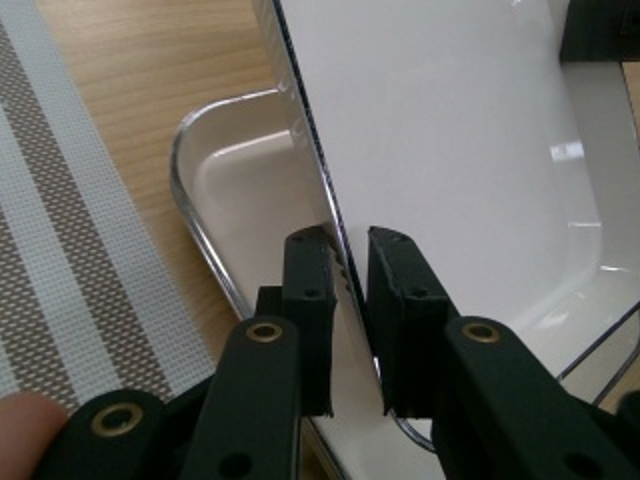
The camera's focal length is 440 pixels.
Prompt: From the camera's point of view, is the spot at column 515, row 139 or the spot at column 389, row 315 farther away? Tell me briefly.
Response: The spot at column 515, row 139 is deeper.

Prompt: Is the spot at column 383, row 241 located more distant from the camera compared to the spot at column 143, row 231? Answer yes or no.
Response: no

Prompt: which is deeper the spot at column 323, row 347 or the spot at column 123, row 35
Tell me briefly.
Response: The farther one is the spot at column 123, row 35.

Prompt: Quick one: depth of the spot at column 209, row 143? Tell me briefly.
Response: It's 0.161 metres away.

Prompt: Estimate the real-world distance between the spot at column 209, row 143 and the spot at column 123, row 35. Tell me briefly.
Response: I'd say 0.071 metres.

